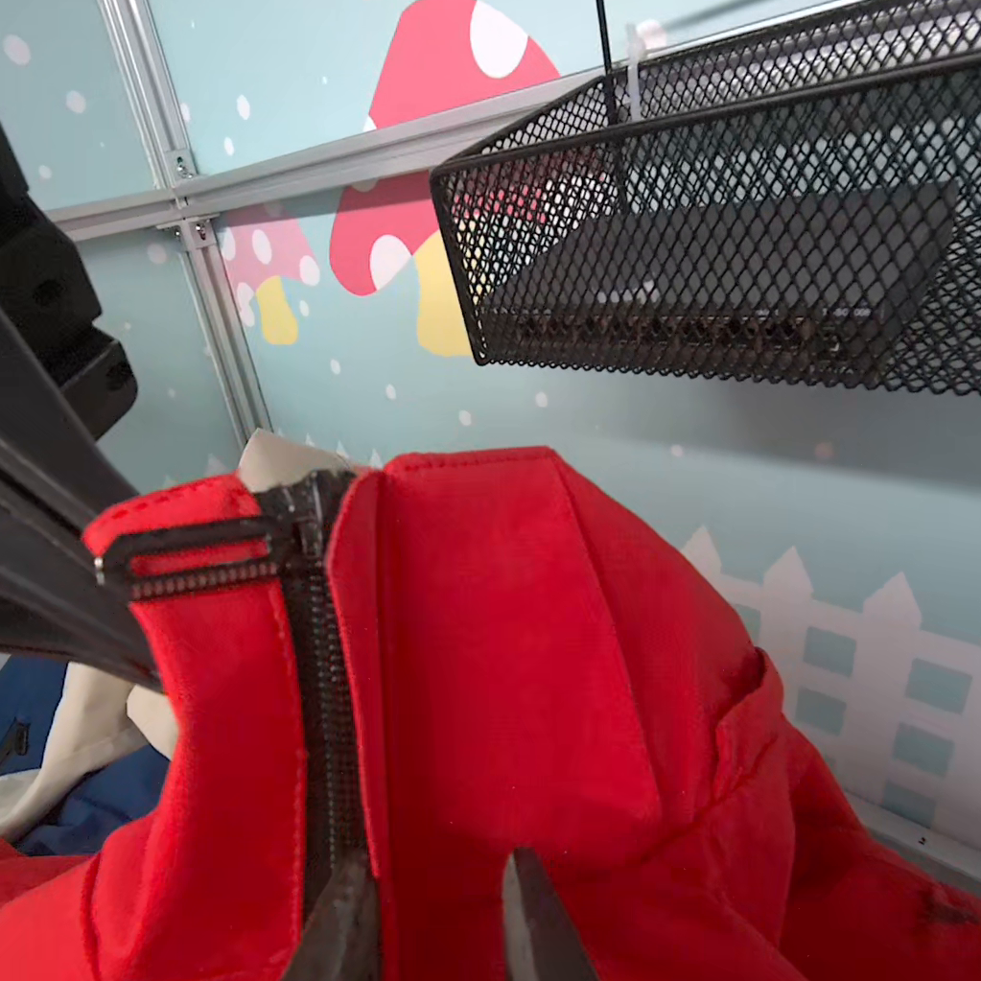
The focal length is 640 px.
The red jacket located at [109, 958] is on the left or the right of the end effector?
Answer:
left
